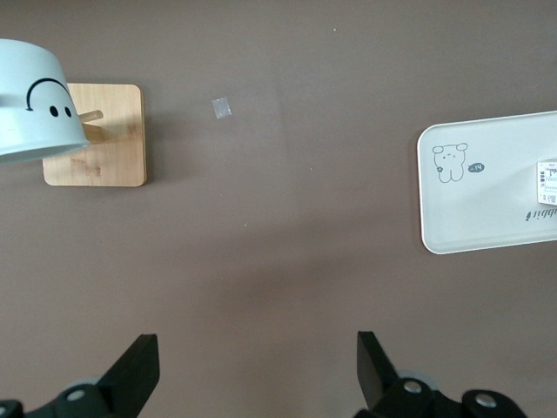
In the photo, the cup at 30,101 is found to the left of the gripper.
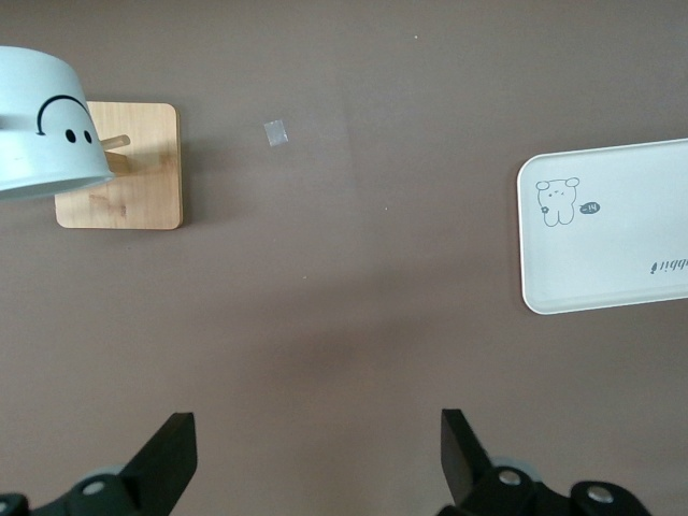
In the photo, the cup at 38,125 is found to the left of the gripper.
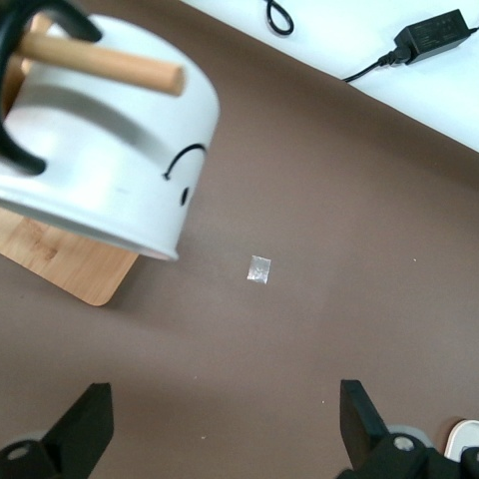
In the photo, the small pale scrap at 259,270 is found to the right of the gripper.
